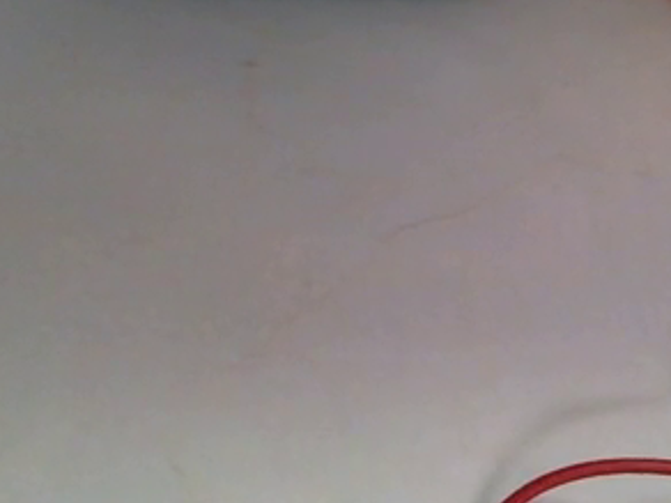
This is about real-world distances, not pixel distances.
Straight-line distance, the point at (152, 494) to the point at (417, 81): 4.0 inches.
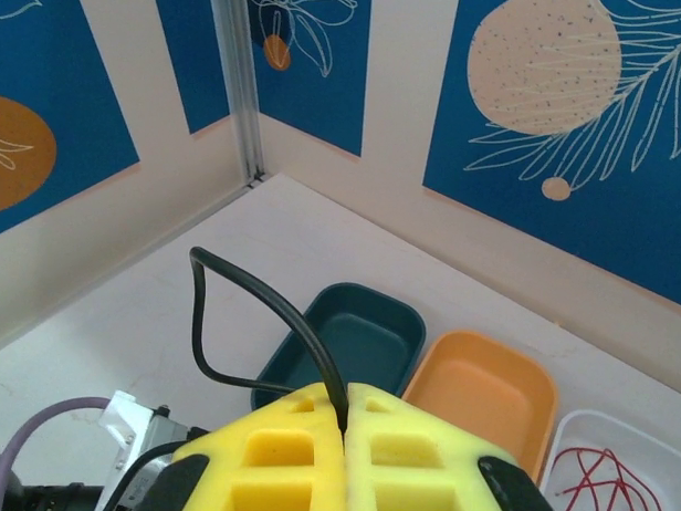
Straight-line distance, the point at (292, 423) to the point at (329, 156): 30.1 inches.
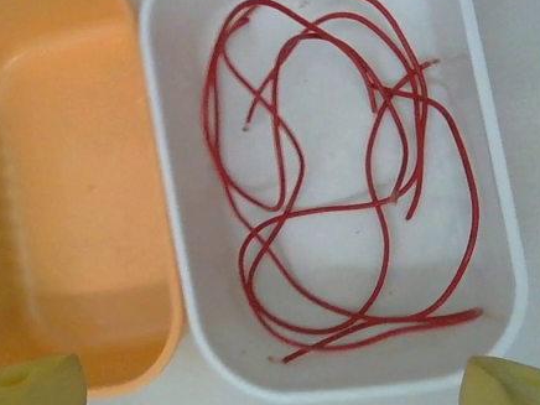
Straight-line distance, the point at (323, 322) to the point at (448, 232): 3.6 inches.
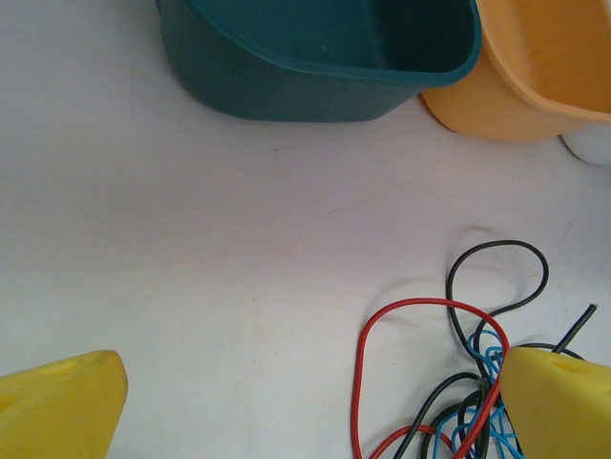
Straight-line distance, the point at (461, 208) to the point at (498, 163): 2.5 inches.
